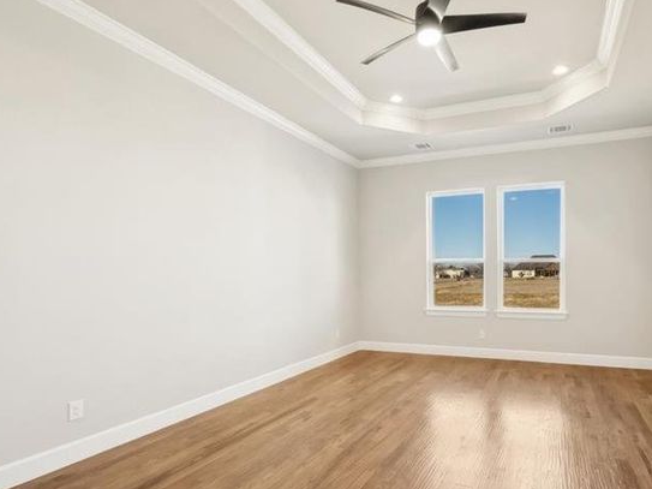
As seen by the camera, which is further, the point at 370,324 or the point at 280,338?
the point at 370,324

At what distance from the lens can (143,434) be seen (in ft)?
10.3

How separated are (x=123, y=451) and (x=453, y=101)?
445 centimetres

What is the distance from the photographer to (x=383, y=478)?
215 cm

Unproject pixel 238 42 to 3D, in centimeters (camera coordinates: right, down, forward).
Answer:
(-57, -143, 324)

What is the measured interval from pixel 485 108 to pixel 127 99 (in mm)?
3481

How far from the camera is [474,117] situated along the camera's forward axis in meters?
4.64

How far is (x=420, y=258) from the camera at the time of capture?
5.61 meters

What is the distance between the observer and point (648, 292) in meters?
4.04

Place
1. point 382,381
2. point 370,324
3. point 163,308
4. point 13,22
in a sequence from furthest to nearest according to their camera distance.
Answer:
point 370,324 > point 382,381 > point 163,308 > point 13,22

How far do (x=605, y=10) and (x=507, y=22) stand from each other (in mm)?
934

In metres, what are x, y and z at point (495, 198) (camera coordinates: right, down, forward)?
(2.30, -0.61, 5.11)

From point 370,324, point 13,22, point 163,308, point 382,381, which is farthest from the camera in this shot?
point 370,324

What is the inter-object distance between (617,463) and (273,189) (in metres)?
3.92

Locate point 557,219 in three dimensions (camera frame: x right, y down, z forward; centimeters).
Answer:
(303, -33, 476)

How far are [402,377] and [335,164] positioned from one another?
3025 millimetres

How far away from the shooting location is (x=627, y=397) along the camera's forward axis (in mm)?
3109

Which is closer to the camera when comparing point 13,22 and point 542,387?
point 13,22

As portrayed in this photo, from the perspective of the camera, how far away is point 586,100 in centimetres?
361

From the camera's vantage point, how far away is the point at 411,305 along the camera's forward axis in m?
5.64

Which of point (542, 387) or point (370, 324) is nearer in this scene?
point (542, 387)

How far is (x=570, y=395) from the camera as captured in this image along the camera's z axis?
3.27 meters

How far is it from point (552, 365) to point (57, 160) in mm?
5019
